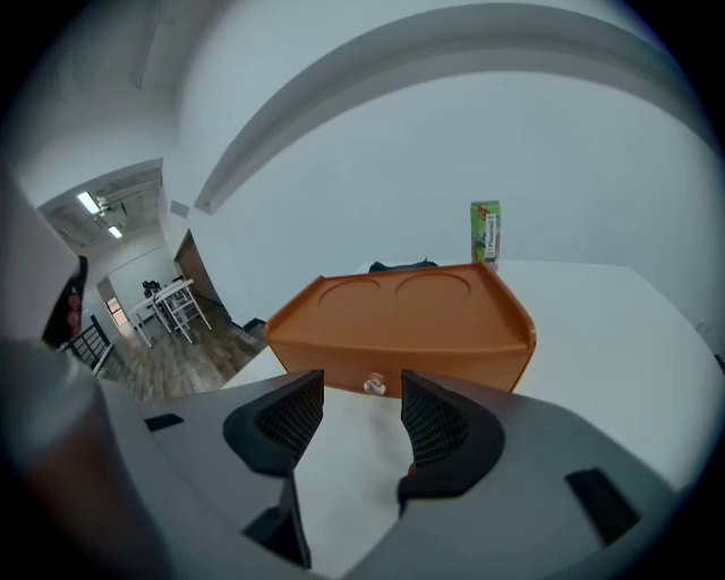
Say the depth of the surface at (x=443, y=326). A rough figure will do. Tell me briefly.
Somewhere near 0.13 m.
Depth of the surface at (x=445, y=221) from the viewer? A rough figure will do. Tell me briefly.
Roughly 0.52 m from the viewpoint.
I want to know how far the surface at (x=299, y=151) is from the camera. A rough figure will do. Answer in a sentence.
The camera is 0.64 m from the surface at (x=299, y=151).
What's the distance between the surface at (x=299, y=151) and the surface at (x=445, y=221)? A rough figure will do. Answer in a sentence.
My estimate is 0.70 m.
